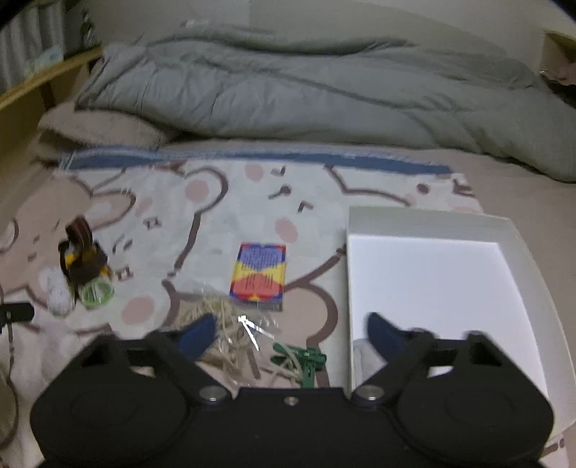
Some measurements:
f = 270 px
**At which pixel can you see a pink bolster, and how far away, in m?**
I can't spot any pink bolster.

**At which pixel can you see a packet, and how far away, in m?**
<260, 275>, 0.305m

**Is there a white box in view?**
yes

